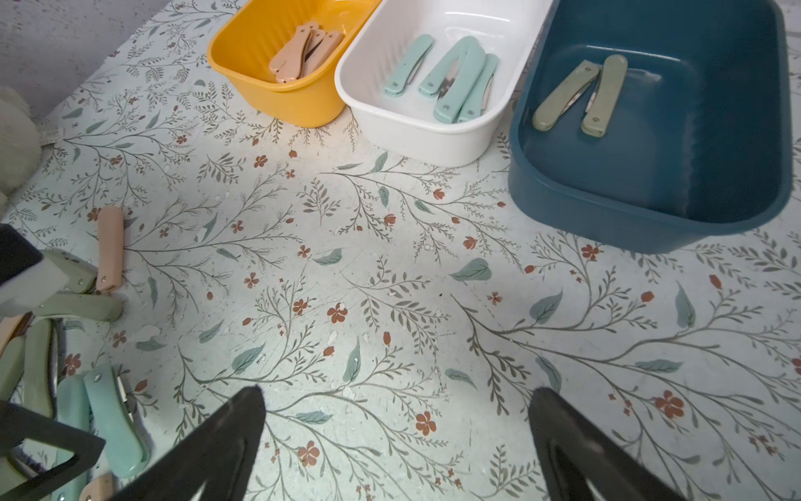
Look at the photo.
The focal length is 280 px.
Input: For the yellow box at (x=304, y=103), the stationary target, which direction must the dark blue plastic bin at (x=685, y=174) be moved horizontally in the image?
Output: left
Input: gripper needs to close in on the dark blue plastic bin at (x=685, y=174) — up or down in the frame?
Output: up
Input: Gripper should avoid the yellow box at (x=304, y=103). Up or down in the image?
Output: down
